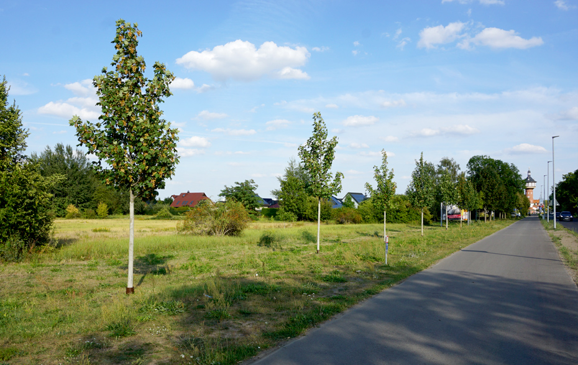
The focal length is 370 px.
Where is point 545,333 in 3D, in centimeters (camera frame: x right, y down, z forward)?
(413, 243, 603)

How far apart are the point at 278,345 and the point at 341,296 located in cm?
345

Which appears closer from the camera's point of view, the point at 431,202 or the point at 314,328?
the point at 314,328

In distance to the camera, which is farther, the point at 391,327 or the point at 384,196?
the point at 384,196

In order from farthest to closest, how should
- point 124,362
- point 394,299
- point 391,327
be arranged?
point 394,299 → point 391,327 → point 124,362

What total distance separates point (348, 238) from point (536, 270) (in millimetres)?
15927

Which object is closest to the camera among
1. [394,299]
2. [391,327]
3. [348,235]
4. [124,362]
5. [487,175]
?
[124,362]

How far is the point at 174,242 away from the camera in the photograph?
67.9 ft

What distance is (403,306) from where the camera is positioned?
7750mm

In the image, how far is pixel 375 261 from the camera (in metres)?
14.9

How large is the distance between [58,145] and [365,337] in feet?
240

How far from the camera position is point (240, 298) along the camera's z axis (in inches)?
338

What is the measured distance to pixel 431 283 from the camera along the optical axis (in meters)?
10.2

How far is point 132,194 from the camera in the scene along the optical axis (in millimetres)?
9242

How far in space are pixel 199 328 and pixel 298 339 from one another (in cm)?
176

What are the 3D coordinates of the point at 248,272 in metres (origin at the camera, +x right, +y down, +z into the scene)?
(-1.35, 3.01, 12.62)

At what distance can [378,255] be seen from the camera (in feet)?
52.7

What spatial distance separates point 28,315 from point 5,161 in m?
14.3

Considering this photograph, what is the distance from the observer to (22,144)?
2094 centimetres

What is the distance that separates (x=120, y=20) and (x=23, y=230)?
11.2m

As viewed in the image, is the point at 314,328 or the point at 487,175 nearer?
the point at 314,328

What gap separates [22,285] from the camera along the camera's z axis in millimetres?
10461

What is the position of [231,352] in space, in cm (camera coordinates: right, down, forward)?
(-79, 233, 512)
